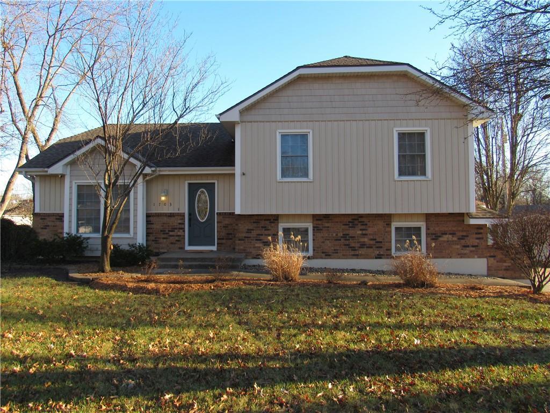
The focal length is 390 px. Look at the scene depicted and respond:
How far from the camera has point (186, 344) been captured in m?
4.82

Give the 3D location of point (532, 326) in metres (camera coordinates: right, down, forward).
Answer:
(3.72, 1.73, 5.62)

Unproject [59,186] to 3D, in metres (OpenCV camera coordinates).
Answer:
(-7.07, -0.64, 12.78)

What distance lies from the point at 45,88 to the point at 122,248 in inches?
296

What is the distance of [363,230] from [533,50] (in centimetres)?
623

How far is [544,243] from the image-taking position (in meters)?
8.05

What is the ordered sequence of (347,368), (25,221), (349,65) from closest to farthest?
(347,368)
(349,65)
(25,221)

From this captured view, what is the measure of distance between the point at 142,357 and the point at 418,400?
2962 mm

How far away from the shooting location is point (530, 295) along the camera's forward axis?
7816 mm

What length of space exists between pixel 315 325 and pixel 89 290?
5.18 metres

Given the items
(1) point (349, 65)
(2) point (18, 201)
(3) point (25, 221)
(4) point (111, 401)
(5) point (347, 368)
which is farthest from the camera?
(2) point (18, 201)

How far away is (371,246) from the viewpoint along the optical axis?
445 inches

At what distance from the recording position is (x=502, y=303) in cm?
699

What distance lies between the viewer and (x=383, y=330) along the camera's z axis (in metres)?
5.36

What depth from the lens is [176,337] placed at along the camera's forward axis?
5.08 metres

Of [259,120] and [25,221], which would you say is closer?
[259,120]

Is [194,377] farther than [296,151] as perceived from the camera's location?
No

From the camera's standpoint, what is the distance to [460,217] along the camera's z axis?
1129 cm

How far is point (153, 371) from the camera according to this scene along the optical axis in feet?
13.5

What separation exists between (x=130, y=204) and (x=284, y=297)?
731 cm

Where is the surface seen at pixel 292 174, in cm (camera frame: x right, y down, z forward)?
(51, -93, 1129)

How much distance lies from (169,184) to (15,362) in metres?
8.62

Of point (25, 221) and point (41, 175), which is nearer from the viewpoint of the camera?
point (41, 175)
